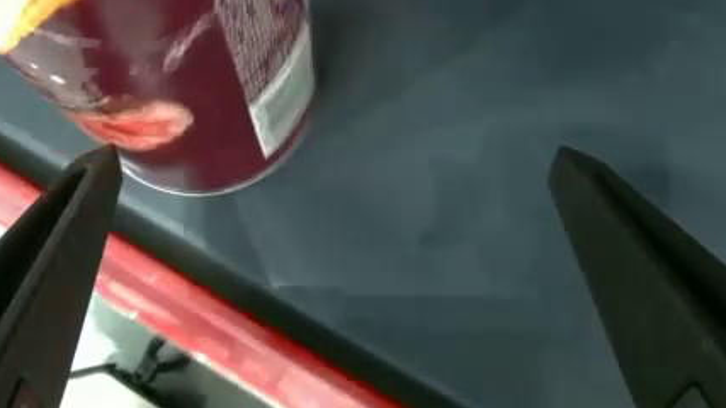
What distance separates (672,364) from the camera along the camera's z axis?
88 mm

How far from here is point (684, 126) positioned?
0.548ft

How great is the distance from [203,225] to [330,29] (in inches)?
2.75

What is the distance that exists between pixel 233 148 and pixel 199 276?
0.134 ft

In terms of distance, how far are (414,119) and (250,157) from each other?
0.162 ft

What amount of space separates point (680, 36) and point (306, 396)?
5.88 inches

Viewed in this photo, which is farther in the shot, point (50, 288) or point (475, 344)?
point (475, 344)

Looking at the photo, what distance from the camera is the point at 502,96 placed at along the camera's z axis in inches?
6.52

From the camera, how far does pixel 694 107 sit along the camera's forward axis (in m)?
0.169

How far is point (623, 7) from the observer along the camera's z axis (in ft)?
0.575

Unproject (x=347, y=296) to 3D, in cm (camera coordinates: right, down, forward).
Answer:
(-0.4, 2.4, 14.8)

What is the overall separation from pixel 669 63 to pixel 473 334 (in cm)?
9.8

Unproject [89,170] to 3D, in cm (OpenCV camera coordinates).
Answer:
(-5.4, -0.6, 10.4)

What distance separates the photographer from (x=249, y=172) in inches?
5.78

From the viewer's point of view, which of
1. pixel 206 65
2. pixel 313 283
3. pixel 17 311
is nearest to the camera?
pixel 17 311

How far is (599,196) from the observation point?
10.7cm

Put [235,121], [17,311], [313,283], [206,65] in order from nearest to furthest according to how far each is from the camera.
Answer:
[17,311], [206,65], [235,121], [313,283]

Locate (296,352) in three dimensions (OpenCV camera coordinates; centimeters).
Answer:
(-1.8, 4.0, 14.9)

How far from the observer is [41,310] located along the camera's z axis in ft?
0.257

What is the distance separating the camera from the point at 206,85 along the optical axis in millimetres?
101

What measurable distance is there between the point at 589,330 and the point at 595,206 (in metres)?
0.055

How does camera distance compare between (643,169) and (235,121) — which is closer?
(235,121)

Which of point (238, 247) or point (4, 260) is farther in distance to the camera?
point (238, 247)
